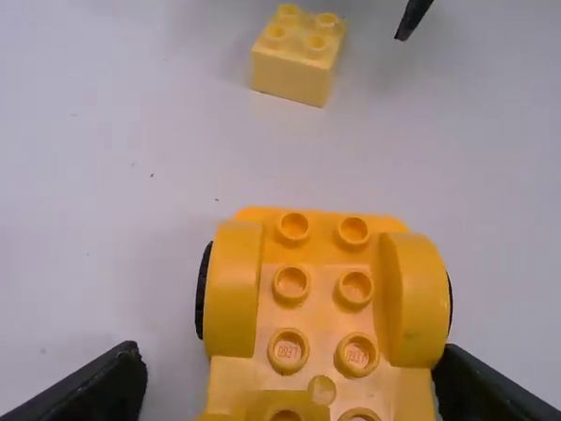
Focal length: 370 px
**Question:** Question for the scene: gripper goes 20 cm ahead in its facing direction — is the small yellow studded block at (295, 49) still beyond it?
**Answer:** No.

**Question:** Estimate the sideways and vertical offset of the small yellow studded block at (295, 49) from the gripper's line of sight.
**Answer:** Adjust 0.3 cm to the right and 7.3 cm up.

